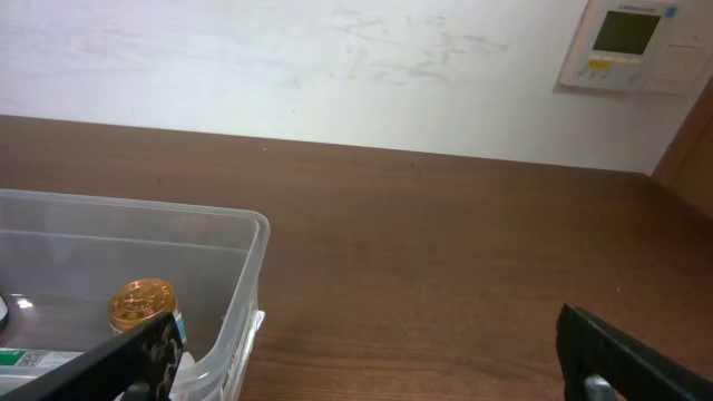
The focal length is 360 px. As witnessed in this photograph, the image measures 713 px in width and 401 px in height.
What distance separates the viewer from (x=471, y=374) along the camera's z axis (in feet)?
0.92

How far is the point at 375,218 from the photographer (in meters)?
0.45

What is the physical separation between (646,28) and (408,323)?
1.811 ft

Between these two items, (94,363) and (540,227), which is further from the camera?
(540,227)

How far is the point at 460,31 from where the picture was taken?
1.745 feet

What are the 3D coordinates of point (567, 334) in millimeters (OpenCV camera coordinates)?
(49, 31, 81)

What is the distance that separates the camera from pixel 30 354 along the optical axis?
22.1 cm

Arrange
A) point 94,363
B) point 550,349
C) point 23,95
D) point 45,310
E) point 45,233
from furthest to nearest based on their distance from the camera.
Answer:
1. point 23,95
2. point 45,310
3. point 45,233
4. point 550,349
5. point 94,363

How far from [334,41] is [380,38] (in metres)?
0.07

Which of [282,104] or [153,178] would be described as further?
[282,104]

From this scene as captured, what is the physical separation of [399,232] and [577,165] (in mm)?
423

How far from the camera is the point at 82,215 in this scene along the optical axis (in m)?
0.26

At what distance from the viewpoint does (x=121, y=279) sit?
0.29 metres

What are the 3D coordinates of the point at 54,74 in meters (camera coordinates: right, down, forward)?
(-0.468, -0.196, 0.560)

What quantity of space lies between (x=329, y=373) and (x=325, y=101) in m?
0.43

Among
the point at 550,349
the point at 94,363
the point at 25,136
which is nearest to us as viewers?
the point at 94,363

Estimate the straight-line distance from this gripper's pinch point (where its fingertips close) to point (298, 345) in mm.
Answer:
212

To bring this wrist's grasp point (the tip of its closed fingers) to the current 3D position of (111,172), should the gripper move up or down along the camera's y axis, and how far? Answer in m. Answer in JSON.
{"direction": "up", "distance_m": 0.071}

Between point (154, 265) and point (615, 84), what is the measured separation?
0.67 metres

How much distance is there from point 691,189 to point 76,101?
1015 mm

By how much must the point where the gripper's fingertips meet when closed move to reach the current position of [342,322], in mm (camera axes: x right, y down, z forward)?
(-9, 71, 215)

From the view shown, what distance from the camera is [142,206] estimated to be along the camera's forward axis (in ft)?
0.84

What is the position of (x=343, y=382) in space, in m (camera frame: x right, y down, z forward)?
(-0.007, 0.134, 0.264)

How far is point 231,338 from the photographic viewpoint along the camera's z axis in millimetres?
175

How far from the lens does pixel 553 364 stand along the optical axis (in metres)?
0.09

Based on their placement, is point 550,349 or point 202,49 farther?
point 202,49

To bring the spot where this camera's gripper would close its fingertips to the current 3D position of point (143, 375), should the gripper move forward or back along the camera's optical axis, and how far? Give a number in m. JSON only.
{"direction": "back", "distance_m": 0.022}
